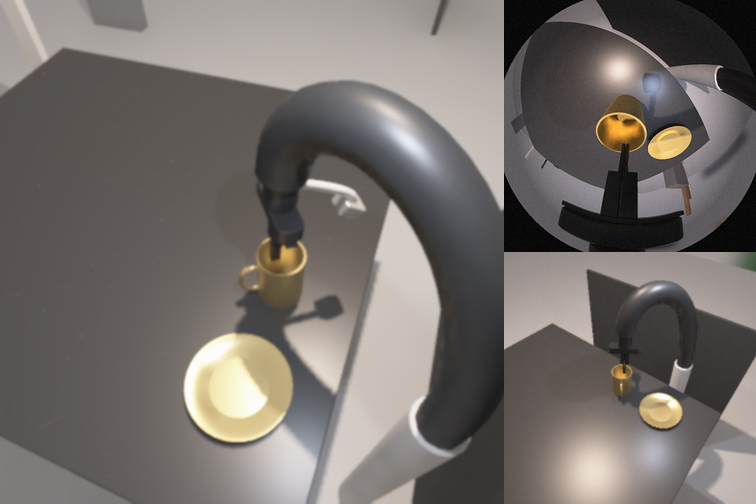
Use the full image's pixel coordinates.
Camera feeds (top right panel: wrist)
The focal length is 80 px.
Give me the fingertip distance to the mug. Answer in inches. Round it. Use a full sentence. Distance from the claw tips to the mug is estimated at 4 inches.
